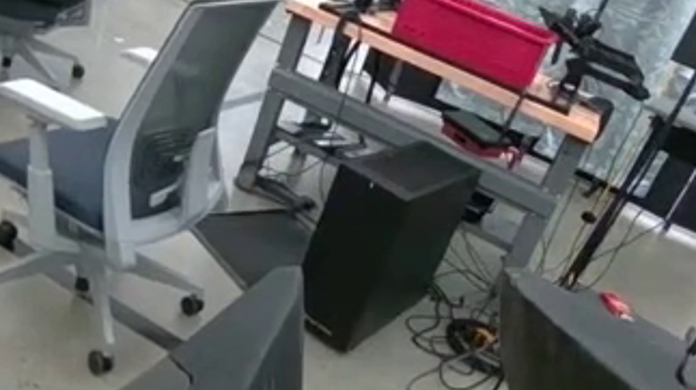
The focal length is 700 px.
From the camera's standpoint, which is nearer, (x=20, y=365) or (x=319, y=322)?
(x=20, y=365)

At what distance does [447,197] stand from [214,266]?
0.782m

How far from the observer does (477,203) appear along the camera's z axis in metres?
2.700

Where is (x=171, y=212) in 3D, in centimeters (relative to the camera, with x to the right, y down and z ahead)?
(-43.7, 4.2, 170.2)

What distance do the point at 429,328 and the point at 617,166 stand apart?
129.2 centimetres

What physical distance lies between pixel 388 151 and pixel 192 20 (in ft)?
3.274

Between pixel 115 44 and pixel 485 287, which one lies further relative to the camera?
pixel 115 44

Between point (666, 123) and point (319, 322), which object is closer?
point (319, 322)

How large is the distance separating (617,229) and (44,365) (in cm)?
349.3

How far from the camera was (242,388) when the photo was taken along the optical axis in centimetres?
6.6

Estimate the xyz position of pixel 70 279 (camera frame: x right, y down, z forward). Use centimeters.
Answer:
(-77.1, 23.2, 190.1)

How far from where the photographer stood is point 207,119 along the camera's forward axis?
1.749 metres

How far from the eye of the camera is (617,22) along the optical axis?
3.430 meters

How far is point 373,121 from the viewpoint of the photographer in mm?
2623

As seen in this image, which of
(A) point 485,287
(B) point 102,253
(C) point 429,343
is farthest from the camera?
(A) point 485,287

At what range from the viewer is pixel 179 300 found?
6.563 feet

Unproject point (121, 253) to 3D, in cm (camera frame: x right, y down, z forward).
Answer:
(-51.3, 13.1, 155.8)

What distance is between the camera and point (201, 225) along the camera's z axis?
2.438 metres

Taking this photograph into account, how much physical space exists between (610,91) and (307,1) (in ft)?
4.291

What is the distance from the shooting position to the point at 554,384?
85 millimetres

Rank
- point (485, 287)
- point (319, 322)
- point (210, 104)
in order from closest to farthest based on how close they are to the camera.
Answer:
point (210, 104), point (319, 322), point (485, 287)

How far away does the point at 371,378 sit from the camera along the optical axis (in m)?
2.119

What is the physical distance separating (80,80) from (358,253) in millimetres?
1824
